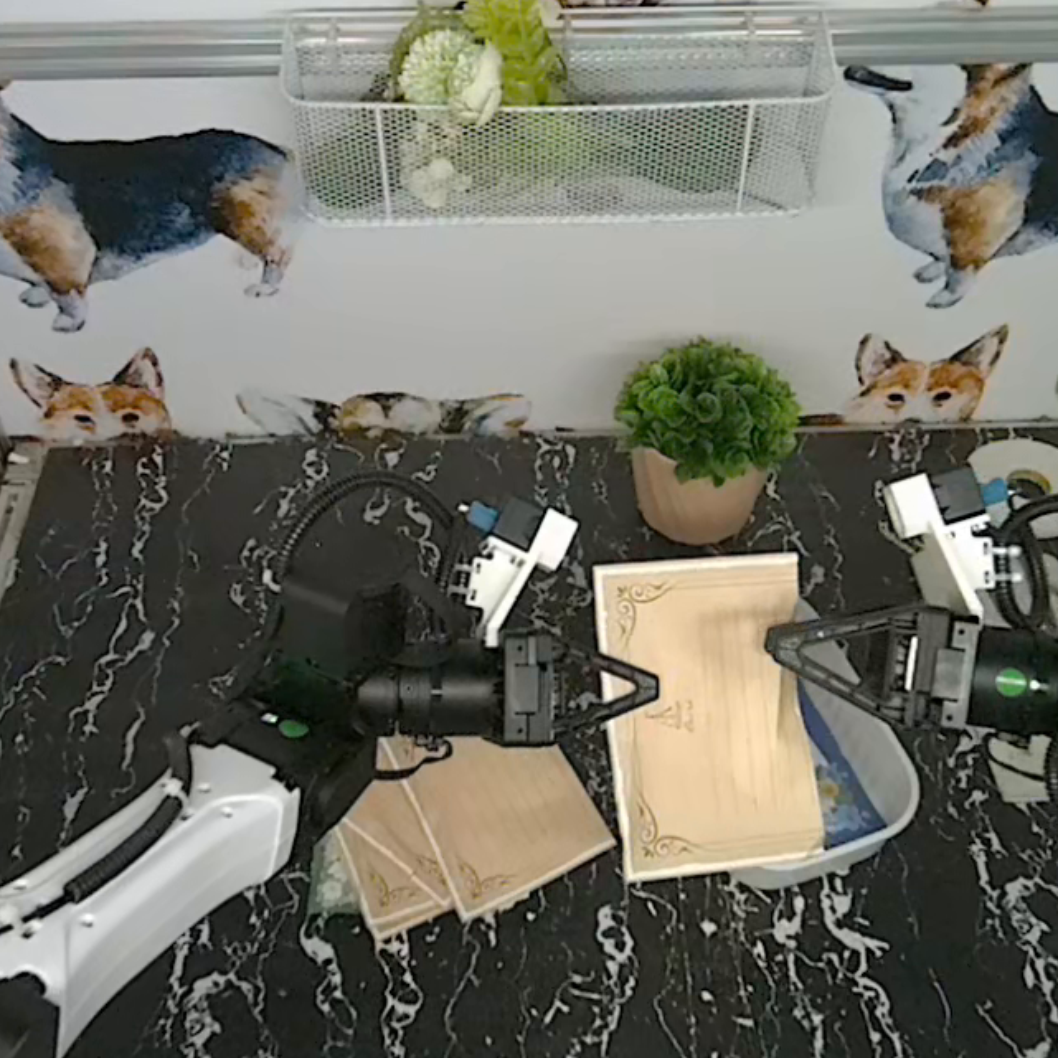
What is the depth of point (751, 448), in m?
1.02
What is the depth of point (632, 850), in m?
0.72
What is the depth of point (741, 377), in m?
1.04
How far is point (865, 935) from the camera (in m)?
0.91
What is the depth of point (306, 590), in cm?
63.0
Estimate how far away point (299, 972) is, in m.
0.90
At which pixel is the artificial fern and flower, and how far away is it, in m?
(454, 71), 0.837 m
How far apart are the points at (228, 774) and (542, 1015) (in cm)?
38.4
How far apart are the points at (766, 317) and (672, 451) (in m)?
0.23
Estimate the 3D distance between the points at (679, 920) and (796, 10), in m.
0.70
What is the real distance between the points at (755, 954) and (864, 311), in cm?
60.2
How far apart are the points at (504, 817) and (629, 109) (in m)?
0.53
